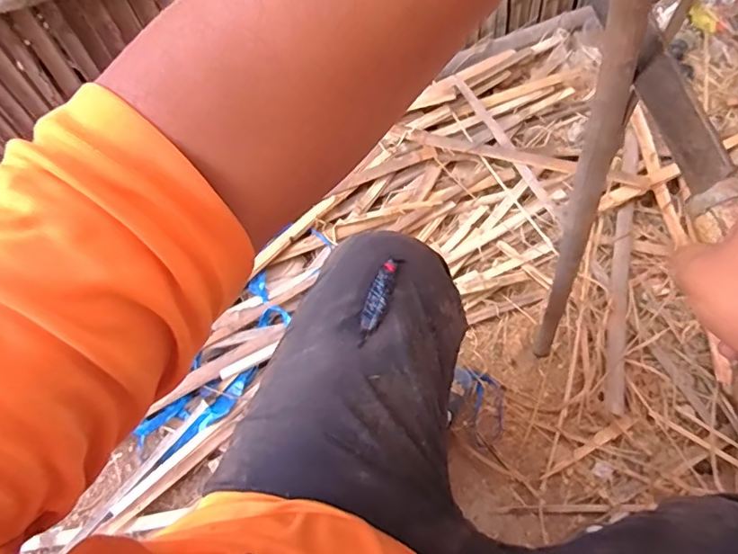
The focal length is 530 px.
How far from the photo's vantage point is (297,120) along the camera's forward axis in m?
0.217

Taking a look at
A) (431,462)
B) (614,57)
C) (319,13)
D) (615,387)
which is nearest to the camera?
(319,13)

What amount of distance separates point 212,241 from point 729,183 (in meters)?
0.263

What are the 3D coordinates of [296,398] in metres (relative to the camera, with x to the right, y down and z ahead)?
(-0.069, 0.116, 0.507)

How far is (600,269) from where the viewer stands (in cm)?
94.2

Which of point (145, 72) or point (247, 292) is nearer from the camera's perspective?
point (145, 72)

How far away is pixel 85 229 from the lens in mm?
203

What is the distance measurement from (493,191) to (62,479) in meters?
0.961

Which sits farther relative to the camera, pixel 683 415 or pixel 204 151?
pixel 683 415

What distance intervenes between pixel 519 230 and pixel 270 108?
34.05 inches

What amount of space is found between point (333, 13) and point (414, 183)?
86.7cm

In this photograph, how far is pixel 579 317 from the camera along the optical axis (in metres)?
0.921

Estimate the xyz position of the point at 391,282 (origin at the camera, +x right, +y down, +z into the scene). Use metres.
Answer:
(0.023, 0.006, 0.526)

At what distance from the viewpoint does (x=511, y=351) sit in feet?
3.086

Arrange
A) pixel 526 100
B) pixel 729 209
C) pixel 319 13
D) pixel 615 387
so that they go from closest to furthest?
pixel 319 13 < pixel 729 209 < pixel 615 387 < pixel 526 100

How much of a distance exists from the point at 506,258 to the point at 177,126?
2.816 ft

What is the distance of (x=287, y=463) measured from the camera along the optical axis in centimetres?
48.9

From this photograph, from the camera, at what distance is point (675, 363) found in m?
0.873

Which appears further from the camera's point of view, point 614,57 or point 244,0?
point 614,57

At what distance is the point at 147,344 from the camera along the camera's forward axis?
223 mm

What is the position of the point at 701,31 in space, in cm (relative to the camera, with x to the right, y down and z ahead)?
(80.3, -59.3, 124.5)

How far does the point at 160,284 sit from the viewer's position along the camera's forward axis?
222mm

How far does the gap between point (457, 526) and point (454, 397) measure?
0.396 meters
